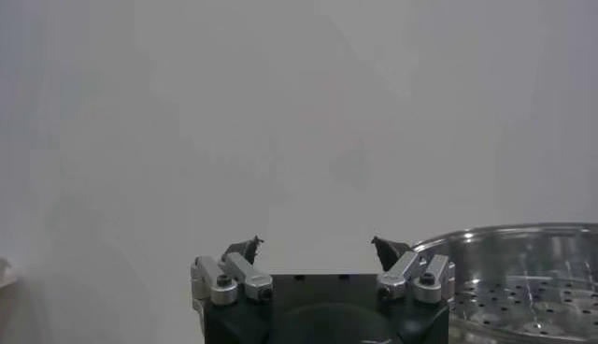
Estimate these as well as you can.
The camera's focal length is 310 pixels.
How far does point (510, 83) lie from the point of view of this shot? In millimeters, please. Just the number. 621
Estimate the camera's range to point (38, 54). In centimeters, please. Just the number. 54.2
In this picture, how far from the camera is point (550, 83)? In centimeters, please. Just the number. 62.8
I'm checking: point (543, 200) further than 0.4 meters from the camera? yes
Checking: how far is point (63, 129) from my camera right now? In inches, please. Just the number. 21.9
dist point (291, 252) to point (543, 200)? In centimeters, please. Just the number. 54.2
